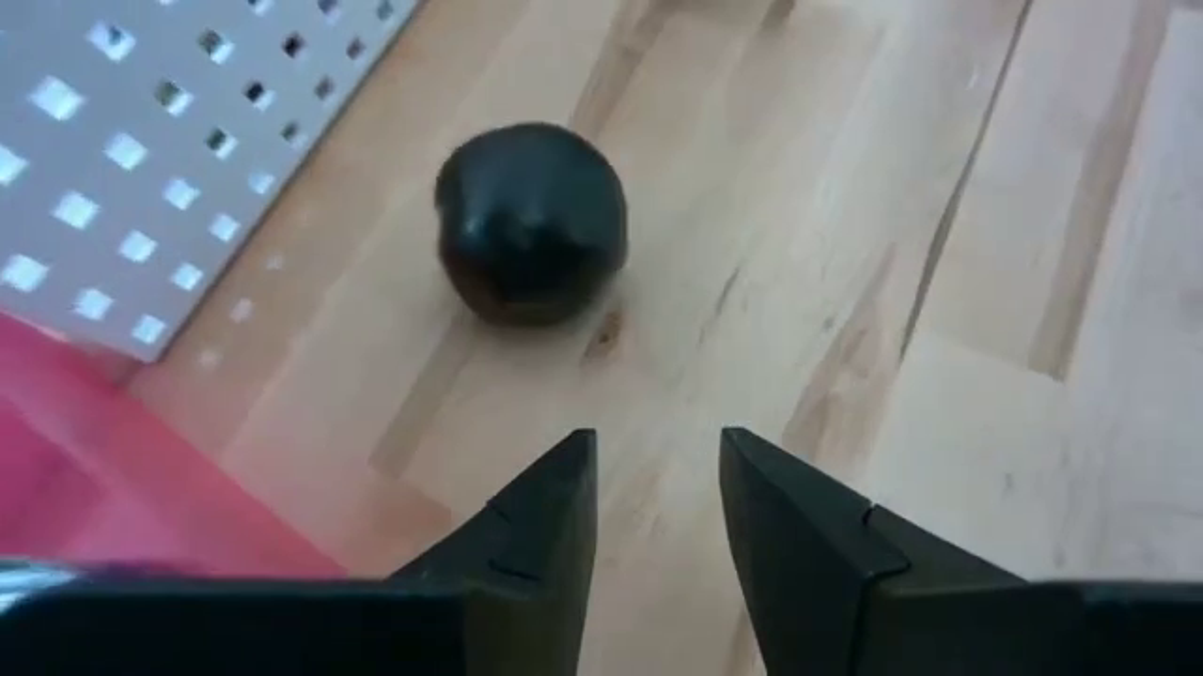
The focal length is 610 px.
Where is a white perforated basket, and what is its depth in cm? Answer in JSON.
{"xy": [173, 96], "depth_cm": 16.9}
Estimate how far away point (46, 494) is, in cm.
18.8
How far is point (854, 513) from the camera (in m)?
0.07
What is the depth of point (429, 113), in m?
0.23
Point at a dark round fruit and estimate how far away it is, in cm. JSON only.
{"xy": [529, 188], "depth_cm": 16.1}
